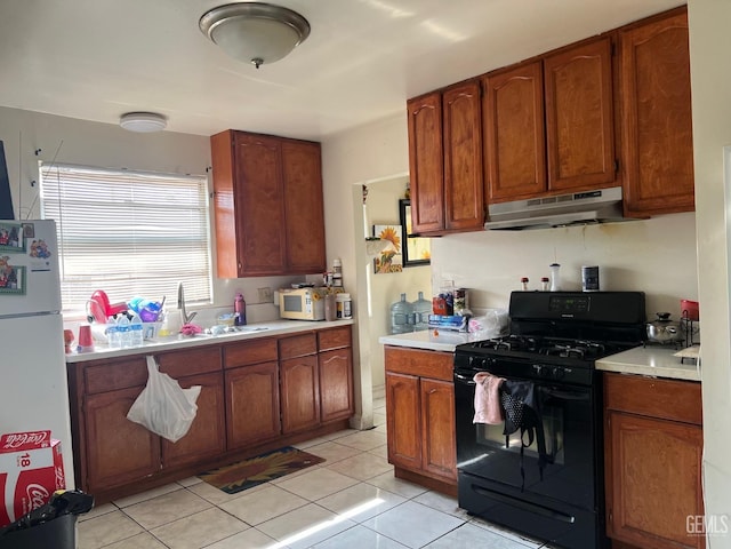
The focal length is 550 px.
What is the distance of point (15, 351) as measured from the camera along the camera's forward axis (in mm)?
2328

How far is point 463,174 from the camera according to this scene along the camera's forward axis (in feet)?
10.5

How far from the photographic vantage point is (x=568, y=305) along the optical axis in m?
2.97

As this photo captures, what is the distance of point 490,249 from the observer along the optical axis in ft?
11.3

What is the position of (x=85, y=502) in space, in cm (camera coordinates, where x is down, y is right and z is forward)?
(78, -96, 187)

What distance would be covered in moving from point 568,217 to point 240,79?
1864 mm

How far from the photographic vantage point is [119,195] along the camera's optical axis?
379 centimetres

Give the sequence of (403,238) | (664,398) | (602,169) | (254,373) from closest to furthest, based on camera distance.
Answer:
(664,398) < (602,169) < (254,373) < (403,238)

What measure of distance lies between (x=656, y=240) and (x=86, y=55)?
9.45 feet

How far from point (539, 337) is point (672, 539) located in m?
1.11

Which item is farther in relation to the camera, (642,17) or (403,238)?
(403,238)

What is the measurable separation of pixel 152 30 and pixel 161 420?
2153 millimetres

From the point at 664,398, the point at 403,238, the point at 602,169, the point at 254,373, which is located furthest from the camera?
the point at 403,238

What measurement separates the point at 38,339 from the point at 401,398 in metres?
1.90

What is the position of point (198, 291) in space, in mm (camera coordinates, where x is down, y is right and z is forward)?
(126, -1275, 4184)

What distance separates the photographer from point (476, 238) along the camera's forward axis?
11.5ft

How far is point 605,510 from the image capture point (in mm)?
2367

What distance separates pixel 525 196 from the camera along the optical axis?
9.59 feet

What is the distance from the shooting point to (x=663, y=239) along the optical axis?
2699 millimetres

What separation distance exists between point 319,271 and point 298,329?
75 cm

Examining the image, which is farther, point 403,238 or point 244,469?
point 403,238

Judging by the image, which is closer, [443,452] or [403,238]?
[443,452]

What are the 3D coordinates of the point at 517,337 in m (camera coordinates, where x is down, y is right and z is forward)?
(0.35, 0.83, 3.00)
